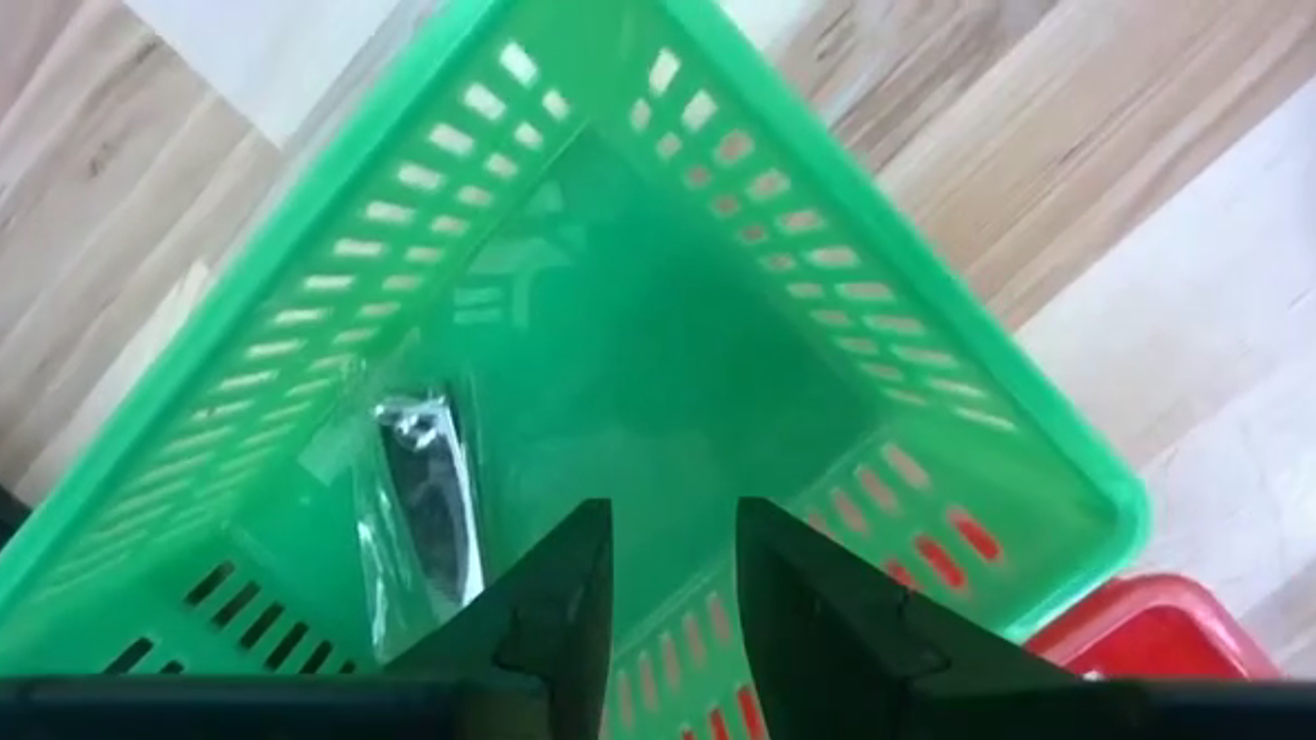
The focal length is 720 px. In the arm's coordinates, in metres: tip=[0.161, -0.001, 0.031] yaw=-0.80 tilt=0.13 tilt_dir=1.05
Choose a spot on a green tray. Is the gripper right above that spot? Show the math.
Green tray: at (636, 353)
Where the gripper would land: (674, 448)
Offset right in the image ≈ -0.009 m
Offset up in the image ≈ 0.021 m
Image right, in the arm's axes = (cos(yaw), sin(yaw)) = (cos(-0.80), sin(-0.80)) = (0.697, -0.717)
Image up, in the arm's axes = (-sin(yaw), cos(yaw)) = (0.717, 0.697)
Move = offset right · image right + offset up · image up = -0.009 · (0.697, -0.717) + 0.021 · (0.717, 0.697) = (0.009, 0.021) m
Target = tip + move = (0.161, -0.001) + (0.009, 0.021) = (0.170, 0.020) m
Length of the move = √(0.009² + 0.021²) = 0.023 m
Lined up (within 0.02 m)? 0.023 ≥ 0.02, so no
